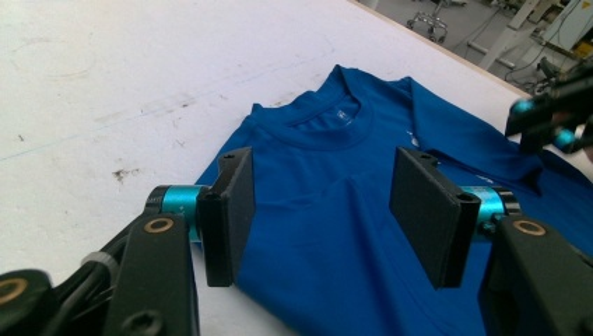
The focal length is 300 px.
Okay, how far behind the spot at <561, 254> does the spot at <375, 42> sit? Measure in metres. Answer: about 0.371m
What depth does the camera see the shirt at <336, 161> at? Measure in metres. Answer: about 0.222m
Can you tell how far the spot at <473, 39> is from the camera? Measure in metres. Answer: about 3.064m
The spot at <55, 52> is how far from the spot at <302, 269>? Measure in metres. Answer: about 0.243m
